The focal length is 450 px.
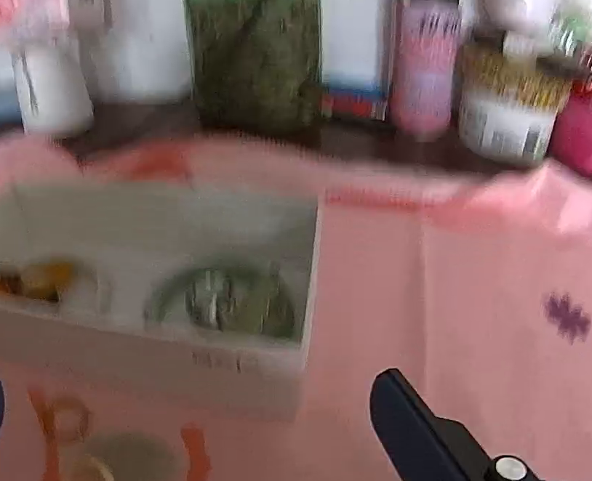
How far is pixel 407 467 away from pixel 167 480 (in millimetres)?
101

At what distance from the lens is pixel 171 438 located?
0.163 m

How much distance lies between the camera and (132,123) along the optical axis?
0.407 meters

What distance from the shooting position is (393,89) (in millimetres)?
394

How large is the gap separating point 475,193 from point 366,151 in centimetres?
11.4

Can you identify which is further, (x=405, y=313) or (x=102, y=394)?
(x=405, y=313)

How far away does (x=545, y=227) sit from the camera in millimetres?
283

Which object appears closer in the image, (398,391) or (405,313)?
(398,391)

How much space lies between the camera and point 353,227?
0.896 feet

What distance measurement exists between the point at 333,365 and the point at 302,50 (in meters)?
0.256

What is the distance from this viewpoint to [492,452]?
16.2 centimetres

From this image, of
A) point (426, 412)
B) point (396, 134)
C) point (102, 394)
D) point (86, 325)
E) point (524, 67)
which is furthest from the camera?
point (396, 134)

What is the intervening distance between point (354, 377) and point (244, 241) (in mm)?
92

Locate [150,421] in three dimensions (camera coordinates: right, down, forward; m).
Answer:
(-0.058, 0.076, 0.168)

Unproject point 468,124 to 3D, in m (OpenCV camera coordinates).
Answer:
(0.163, -0.104, 0.381)

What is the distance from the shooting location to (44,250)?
9.59 inches

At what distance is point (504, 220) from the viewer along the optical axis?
0.935ft

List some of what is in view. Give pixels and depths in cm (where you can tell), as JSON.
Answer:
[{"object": "white cup", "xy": [52, 87], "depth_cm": 35.3}, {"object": "green jar", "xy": [252, 43], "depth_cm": 33.4}, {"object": "pale green disc", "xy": [135, 461], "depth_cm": 15.3}, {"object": "green bangle", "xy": [225, 297]}]
